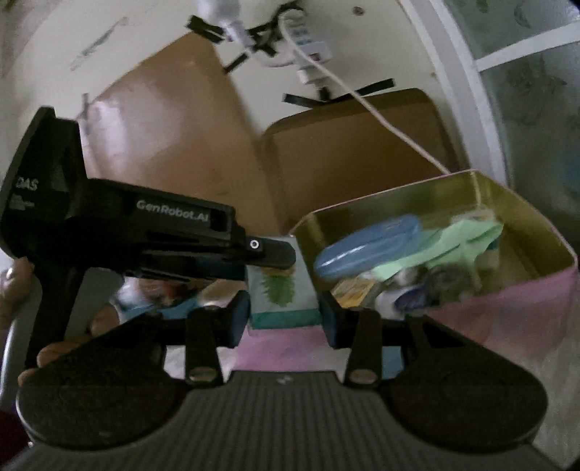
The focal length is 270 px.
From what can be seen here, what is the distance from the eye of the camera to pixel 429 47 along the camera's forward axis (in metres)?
0.371

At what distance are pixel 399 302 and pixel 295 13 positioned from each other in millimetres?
468

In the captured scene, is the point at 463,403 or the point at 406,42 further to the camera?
the point at 406,42

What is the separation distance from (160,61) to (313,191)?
0.437 metres

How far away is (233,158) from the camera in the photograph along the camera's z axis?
1.656 ft

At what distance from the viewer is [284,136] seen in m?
0.467

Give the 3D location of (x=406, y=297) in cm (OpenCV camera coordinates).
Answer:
(11.1, 5.8, 22.0)

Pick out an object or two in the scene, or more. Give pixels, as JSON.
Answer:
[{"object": "small box", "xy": [283, 297]}]

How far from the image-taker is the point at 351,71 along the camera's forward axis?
0.434 meters

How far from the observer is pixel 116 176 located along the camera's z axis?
55.2cm

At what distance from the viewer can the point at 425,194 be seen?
14.67 inches

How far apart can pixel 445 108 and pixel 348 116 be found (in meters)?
0.211

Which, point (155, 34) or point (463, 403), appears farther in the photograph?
point (155, 34)

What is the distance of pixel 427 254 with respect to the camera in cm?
25.0

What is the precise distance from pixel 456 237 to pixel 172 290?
19.02 inches

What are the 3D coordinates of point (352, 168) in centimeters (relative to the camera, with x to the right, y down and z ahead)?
(12.2, -11.2, 45.6)

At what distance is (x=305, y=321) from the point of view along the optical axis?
4.81 inches

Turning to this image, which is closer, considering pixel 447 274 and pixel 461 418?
pixel 461 418
